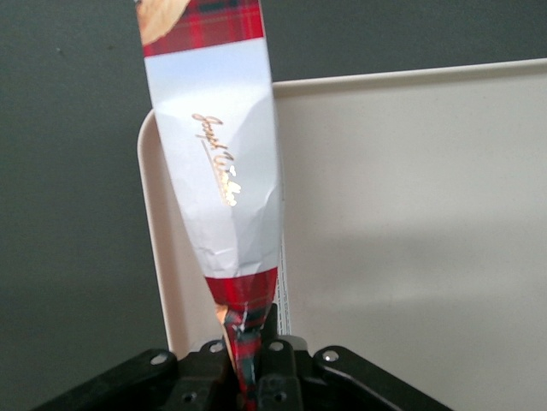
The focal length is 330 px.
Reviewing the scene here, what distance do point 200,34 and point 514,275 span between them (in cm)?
24.6

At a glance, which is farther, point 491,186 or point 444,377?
point 444,377

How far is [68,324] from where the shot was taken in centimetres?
22.2

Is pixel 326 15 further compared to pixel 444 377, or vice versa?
pixel 444 377

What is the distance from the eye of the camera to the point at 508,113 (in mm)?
208

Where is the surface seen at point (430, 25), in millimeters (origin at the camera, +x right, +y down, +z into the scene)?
(93, -112, 199)

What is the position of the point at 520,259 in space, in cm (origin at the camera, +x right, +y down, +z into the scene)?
(16.6, 3.3, 22.5)

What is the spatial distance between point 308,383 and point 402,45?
7.63 inches

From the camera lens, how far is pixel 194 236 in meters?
0.111

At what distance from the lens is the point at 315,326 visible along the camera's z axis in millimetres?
227

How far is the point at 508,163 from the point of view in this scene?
8.41 inches

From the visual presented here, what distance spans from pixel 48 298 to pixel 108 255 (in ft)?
0.168

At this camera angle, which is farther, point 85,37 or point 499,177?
point 499,177

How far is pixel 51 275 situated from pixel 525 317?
0.325m

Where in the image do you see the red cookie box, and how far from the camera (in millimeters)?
[218,163], 104 millimeters

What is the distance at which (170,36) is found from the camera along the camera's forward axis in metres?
0.099

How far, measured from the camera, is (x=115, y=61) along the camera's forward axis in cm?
19.6

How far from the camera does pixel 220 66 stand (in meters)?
0.100
